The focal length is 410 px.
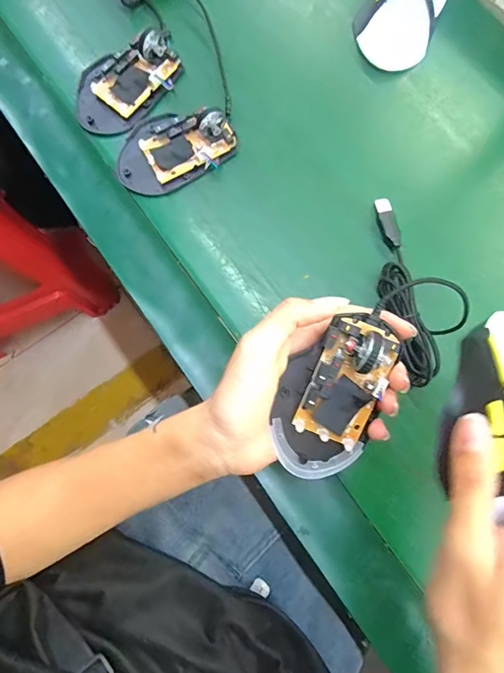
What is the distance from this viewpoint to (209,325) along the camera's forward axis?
0.347 m

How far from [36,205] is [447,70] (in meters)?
0.761

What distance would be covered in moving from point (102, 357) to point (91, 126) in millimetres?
817

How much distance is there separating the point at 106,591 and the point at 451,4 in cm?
62.3

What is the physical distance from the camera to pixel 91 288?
1058mm

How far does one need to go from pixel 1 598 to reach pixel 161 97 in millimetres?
434

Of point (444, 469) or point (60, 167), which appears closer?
point (444, 469)

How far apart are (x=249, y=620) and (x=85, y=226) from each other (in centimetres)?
35.1

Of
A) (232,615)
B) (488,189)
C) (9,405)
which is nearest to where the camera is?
(232,615)

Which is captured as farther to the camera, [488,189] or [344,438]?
[488,189]

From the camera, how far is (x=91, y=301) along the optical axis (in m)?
1.075

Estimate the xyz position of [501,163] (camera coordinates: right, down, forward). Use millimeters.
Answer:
(303, -209, 495)

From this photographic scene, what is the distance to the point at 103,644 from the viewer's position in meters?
0.289

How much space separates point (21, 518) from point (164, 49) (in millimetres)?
406

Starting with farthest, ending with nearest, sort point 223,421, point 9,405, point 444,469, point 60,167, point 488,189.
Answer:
point 9,405 → point 488,189 → point 60,167 → point 223,421 → point 444,469

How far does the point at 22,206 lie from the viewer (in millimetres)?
833

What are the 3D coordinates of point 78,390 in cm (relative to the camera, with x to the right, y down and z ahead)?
(-46.2, 14.6, 111.9)

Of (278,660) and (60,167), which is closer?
(278,660)

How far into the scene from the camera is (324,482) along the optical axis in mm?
315

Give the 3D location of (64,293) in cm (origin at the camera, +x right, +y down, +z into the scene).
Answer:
(-42.6, -9.6, 96.2)

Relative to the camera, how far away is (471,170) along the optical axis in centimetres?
51.1

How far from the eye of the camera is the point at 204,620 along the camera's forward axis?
304mm

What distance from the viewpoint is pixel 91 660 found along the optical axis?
290 millimetres
